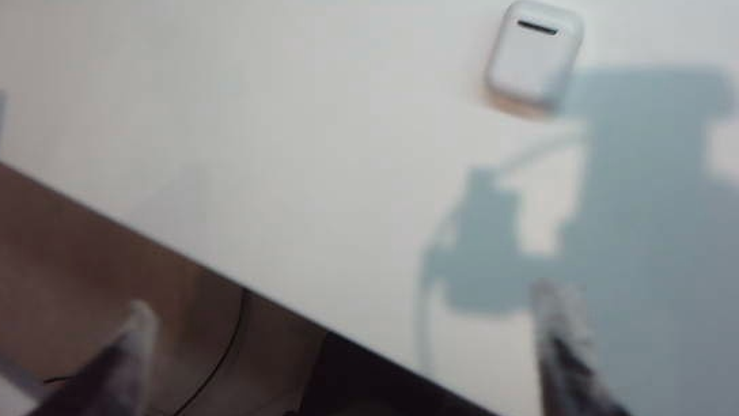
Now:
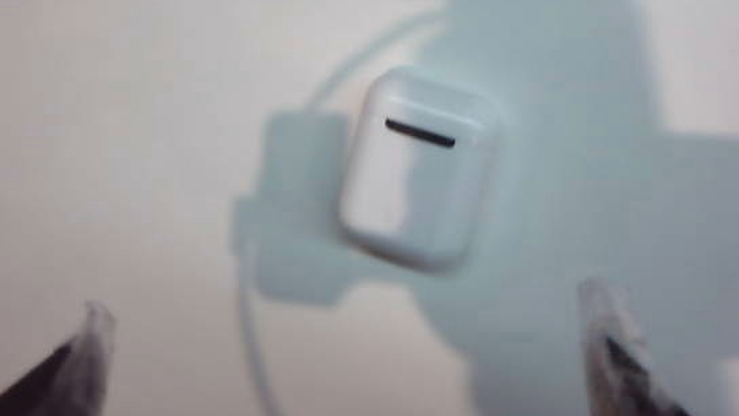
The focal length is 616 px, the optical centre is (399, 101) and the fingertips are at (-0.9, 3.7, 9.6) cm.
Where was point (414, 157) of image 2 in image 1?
[533, 39]
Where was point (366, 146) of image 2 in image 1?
[505, 35]
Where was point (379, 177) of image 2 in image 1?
[512, 51]
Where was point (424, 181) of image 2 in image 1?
[538, 52]
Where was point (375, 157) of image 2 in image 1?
[510, 40]
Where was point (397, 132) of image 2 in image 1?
[524, 27]
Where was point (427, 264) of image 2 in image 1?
[536, 104]
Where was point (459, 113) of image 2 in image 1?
[561, 19]
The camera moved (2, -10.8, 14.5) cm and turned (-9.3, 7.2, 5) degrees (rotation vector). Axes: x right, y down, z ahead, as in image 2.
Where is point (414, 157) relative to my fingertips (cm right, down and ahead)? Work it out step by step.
Match in image 1: (533, 39)
Lens distortion: small
Corrected for the turn = (533, 39) rotated by (9.3, -7.2, -5) degrees = (446, -71)
Shift in y = -71 − 157 = -228 px
Pixels from centre = -71 − 101 = -172 px
Depth = (focal length × move down − pixels from centre × move ahead) ÷ shift = (616 × (-10.8) − (-172) × 14.5) ÷ (-228) = (-6652.8 − (-2494)) ÷ (-228) = -4158.8 ÷ (-228) = 18.2 cm
Right of the camera = (x − centre x) × depth ÷ focal length = (414 − 399) × 18.2 ÷ 616 = 0.4 cm
Down from the camera = (y − centre y) × depth ÷ focal length = (157 − 101) × 18.2 ÷ 616 = 1.7 cm
From the fingertips = (right, down, depth) − fingertips = (0.4, 1.7, 18.2) − (-0.9, 3.7, 9.6) = (1.3, -2.0, 8.6) cm
Is that point where the fingertips would close? no
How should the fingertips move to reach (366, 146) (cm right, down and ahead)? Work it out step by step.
Match in image 1: (505, 35)
Lens distortion: small
Corrected for the turn = (505, 35) rotated by (9.3, -7.2, -5) degrees = (418, -73)
Shift in y = -73 − 146 = -219 px
Pixels from centre = -73 − 101 = -174 px
Depth = (focal length × move down − pixels from centre × move ahead) ÷ shift = (616 × (-10.8) − (-174) × 14.5) ÷ (-219) = (-6652.8 − (-2523)) ÷ (-219) = -4129.8 ÷ (-219) = 18.9 cm
Right of the camera = (x − centre x) × depth ÷ focal length = (366 − 399) × 18.9 ÷ 616 = -1.0 cm
Down from the camera = (y − centre y) × depth ÷ focal length = (146 − 101) × 18.9 ÷ 616 = 1.4 cm
From the fingertips = (right, down, depth) − fingertips = (-1.0, 1.4, 18.9) − (-0.9, 3.7, 9.6) = (-0.1, -2.3, 9.3) cm
Is that point where the fingertips would close? no
